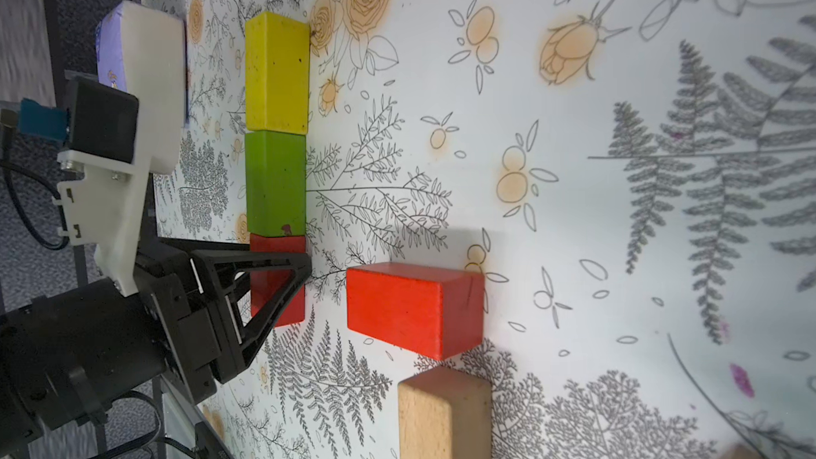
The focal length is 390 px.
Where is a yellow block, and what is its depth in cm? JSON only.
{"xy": [276, 36], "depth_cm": 22.7}
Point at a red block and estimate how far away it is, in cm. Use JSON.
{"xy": [415, 306], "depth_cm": 15.6}
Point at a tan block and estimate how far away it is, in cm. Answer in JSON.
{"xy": [442, 398], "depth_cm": 15.3}
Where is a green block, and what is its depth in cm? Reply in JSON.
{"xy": [276, 152], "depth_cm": 24.3}
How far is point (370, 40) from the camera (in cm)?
20.1
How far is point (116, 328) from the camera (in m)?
0.187
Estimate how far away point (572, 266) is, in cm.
13.7
